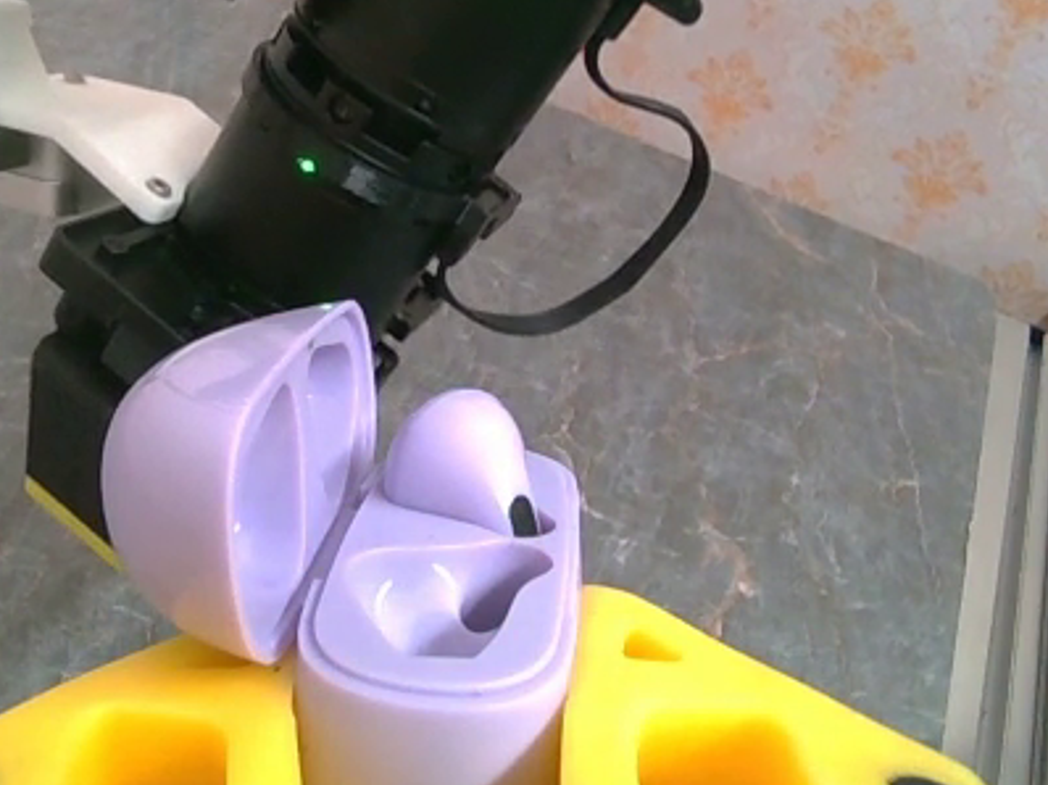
In which direction, rightward or leftward from the camera, would a sideways sweep of the seated earbud near (456, 467) bring it into contact with the lid near (238, 449)?
1) rightward
2) leftward
Answer: 2)
Which direction, right or left, should a viewer glance to move from the lid near (238, 449) over to the seated earbud near (456, 467) in this picture?
1) right
2) left
Answer: 1)
